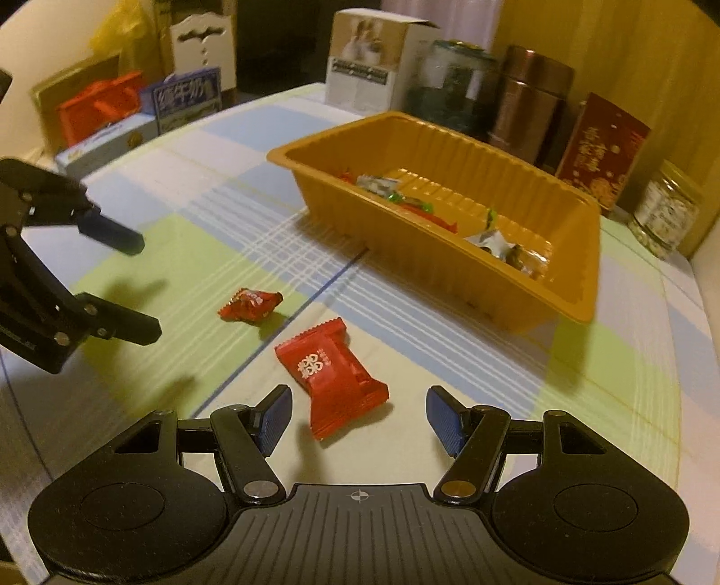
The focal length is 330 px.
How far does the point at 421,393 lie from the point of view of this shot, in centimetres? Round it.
20 centimetres from the camera.
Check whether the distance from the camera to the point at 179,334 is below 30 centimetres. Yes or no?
yes
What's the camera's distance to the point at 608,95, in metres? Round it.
0.34 metres from the camera.
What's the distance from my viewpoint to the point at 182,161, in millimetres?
Approximately 347 millimetres.
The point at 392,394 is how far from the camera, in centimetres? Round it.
It's 20 centimetres away.
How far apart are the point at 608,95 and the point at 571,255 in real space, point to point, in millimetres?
Just about 375 millimetres.
